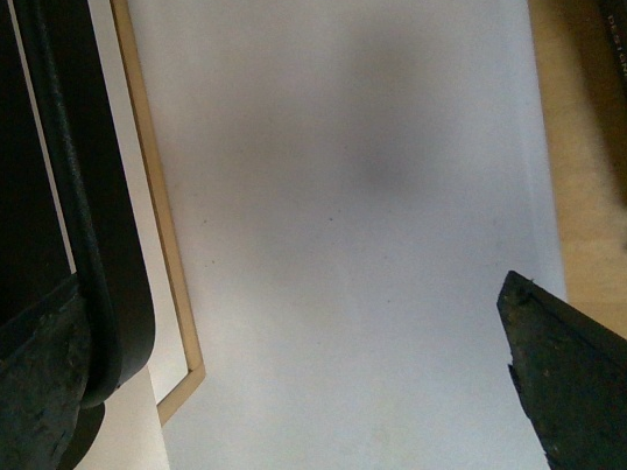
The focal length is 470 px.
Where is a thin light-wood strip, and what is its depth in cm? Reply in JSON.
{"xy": [148, 144], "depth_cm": 29.3}
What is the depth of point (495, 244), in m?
0.232
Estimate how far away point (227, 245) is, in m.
0.287
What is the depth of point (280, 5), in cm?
25.4
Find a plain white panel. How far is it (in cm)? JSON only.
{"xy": [329, 144], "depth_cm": 25.5}
